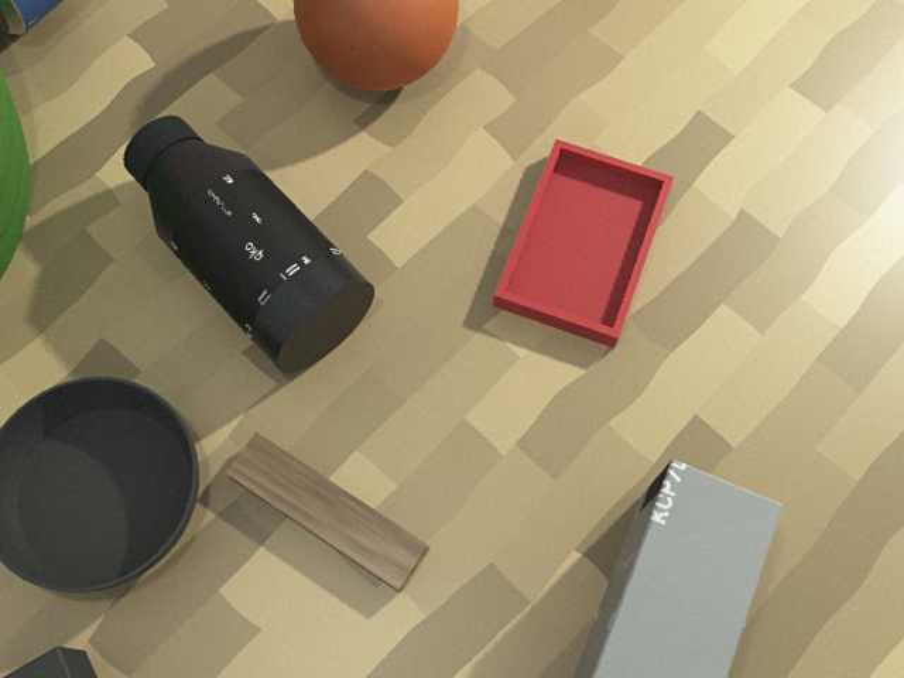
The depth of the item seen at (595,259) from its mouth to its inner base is 0.8 cm.
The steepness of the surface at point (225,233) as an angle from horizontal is 18 degrees.
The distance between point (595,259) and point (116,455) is 19.8 cm.
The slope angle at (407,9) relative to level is 48 degrees.
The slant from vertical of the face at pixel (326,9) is 40 degrees.
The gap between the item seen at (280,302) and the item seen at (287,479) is 2.4 cm.
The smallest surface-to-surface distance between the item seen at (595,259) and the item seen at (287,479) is 9.3 cm.
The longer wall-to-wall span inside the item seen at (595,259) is 6.8 cm.
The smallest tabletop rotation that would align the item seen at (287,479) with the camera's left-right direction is 33 degrees.
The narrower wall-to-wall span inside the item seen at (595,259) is 4.4 cm.
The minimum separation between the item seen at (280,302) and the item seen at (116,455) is 3.7 cm.
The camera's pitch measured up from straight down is 21 degrees.
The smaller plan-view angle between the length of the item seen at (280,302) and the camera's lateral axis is 47 degrees.
